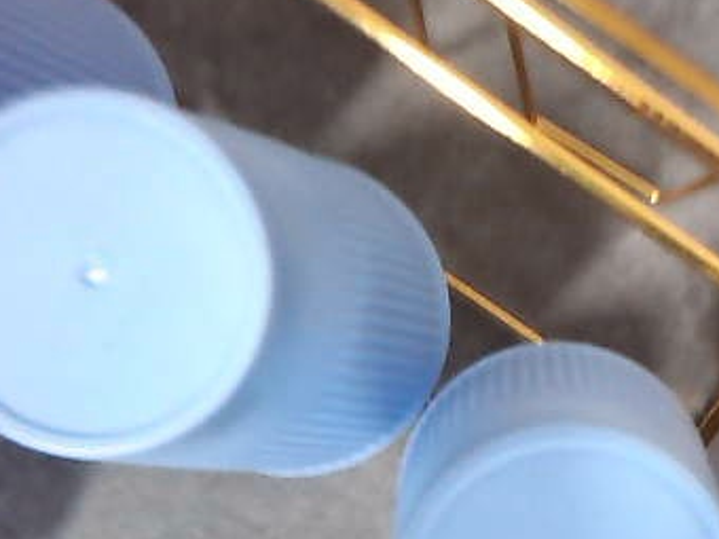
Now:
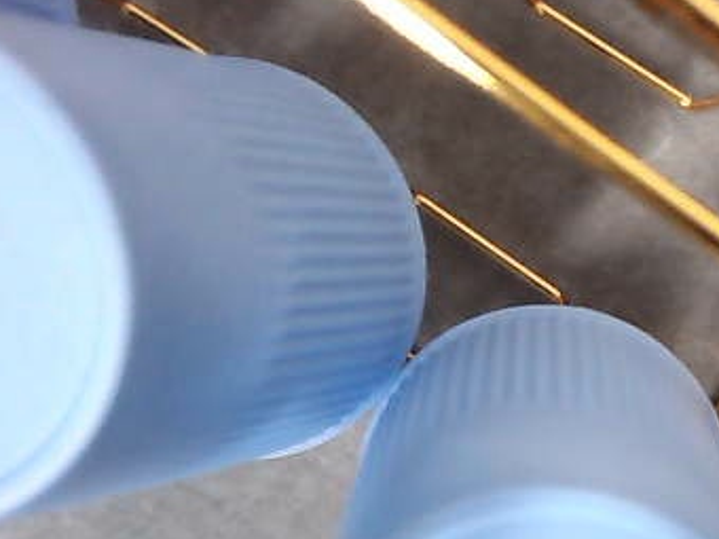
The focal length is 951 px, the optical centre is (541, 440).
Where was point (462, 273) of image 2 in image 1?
[473, 337]
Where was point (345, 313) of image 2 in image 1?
[396, 337]
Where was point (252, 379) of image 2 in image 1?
[335, 371]
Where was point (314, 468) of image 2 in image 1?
[344, 499]
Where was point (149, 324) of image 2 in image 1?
[284, 310]
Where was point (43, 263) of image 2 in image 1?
[219, 265]
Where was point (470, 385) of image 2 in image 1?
[496, 376]
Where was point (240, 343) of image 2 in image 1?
[331, 340]
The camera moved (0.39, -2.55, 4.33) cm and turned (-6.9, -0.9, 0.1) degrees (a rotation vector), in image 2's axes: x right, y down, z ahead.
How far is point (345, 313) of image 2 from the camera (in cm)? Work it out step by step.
In image 1: (396, 337)
Lens distortion: small
With the camera's turn undone = (396, 337) rotated by (6.9, 0.9, -0.1) degrees = (408, 220)
Disparity in y = 220 − 313 = -93 px
Pixels from centre = 220 − 440 = -220 px
Depth = (focal length × move down − pixels from centre × move ahead) ÷ disparity = (951 × (-2.55) − (-220) × 4.33) ÷ (-93) = (-2425.05 − (-952.6)) ÷ (-93) = -1472.45 ÷ (-93) = 15.8 cm
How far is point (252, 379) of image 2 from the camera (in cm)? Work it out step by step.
In image 1: (335, 371)
Lens distortion: small
With the camera's turn undone = (335, 371) rotated by (6.9, 0.9, -0.1) degrees = (347, 255)
Disparity in y = 255 − 379 = -124 px
Pixels from centre = 255 − 440 = -185 px
Depth = (focal length × move down − pixels from centre × move ahead) ÷ disparity = (951 × (-2.55) − (-185) × 4.33) ÷ (-124) = (-2425.05 − (-801.05)) ÷ (-124) = -1624 ÷ (-124) = 13.1 cm
